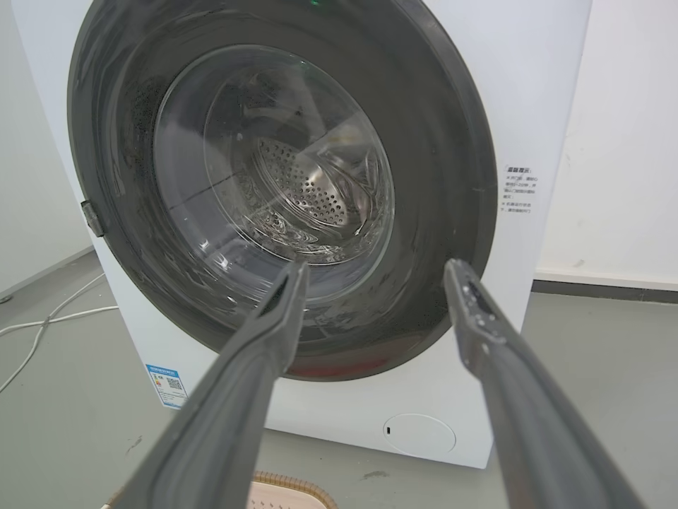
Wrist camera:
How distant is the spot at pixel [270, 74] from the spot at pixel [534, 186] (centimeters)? 29.4cm
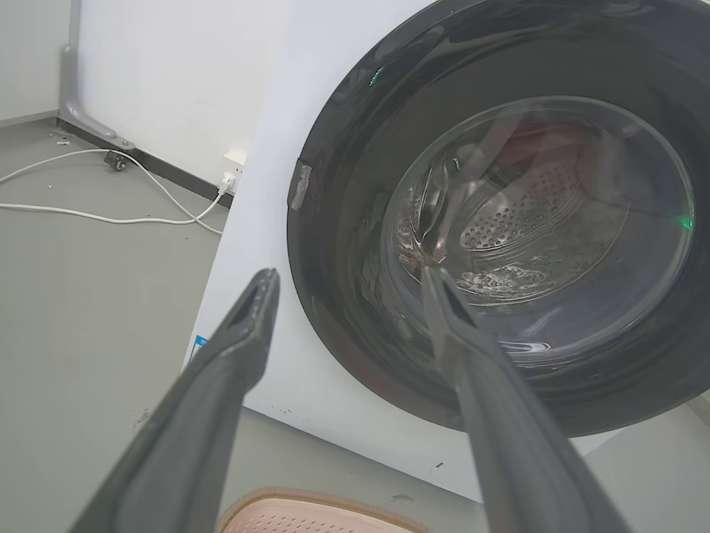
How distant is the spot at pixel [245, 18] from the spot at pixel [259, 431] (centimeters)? 85.9cm
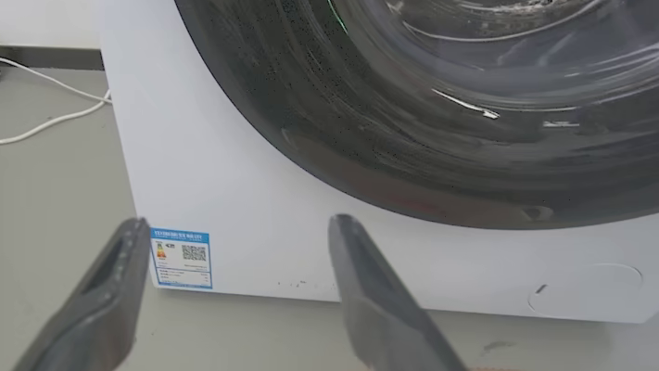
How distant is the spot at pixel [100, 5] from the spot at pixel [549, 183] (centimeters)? 36.0cm
